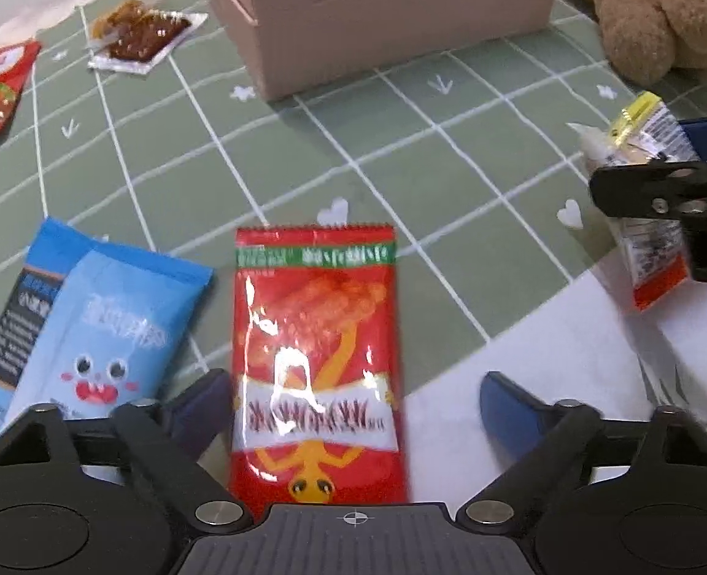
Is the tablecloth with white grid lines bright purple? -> No, the tablecloth with white grid lines is grey-green.
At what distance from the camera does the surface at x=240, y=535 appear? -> approximately 5.7 centimetres
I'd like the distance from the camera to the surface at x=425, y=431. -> approximately 15.5 centimetres
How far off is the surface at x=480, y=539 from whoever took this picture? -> approximately 5.6 centimetres
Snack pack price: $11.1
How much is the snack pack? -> The snack pack costs $11.1.
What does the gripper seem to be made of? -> Black plastic with metal screws
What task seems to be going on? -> Picking up snack packets
